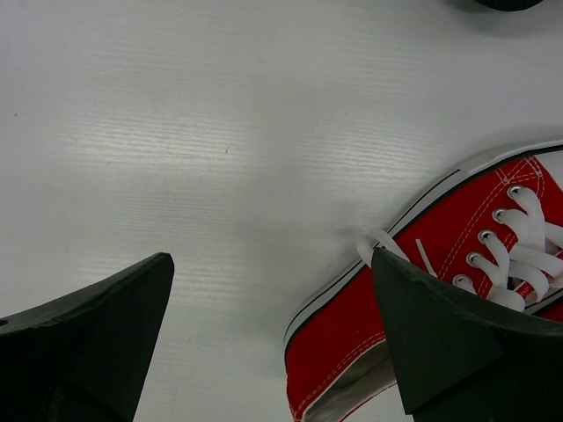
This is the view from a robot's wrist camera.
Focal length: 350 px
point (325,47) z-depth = 23.7 cm
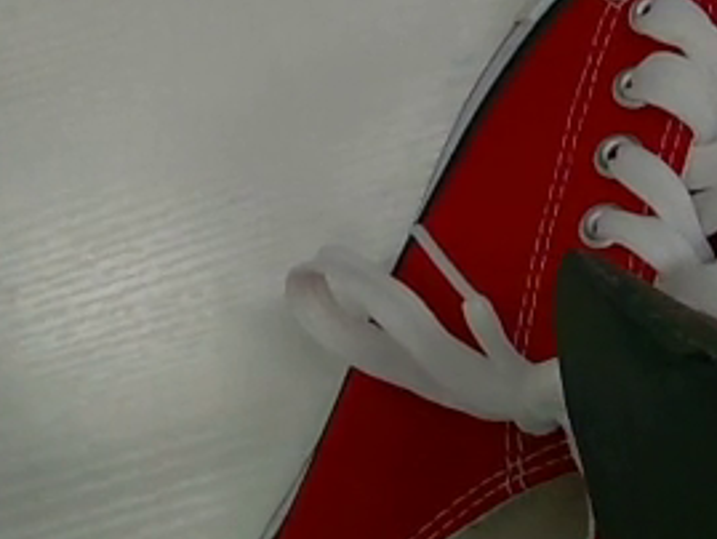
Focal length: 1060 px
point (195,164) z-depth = 26.4 cm
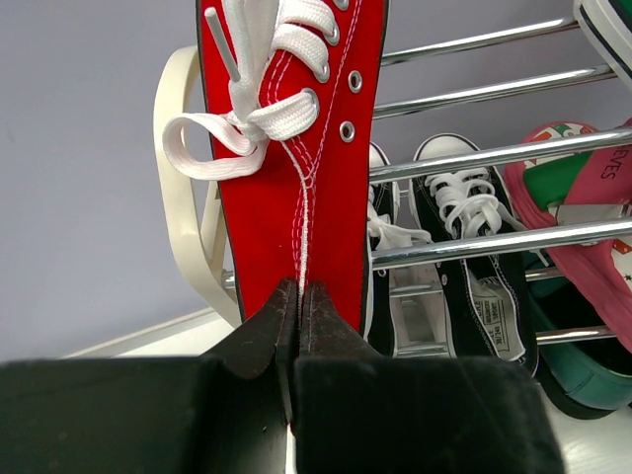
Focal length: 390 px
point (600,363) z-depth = 34.7 cm
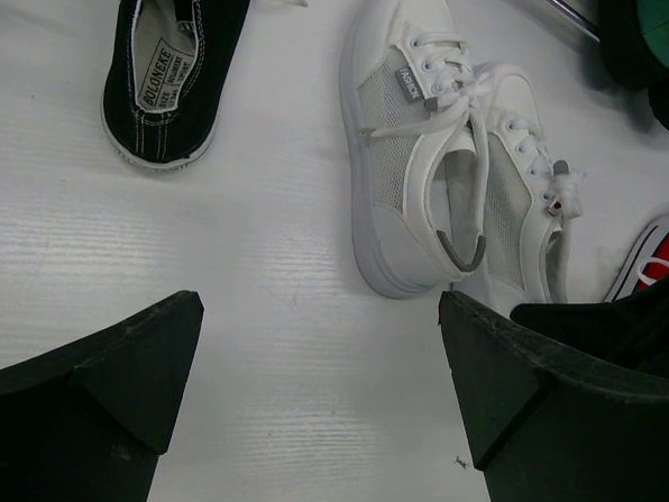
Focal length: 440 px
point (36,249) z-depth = 24.3 cm
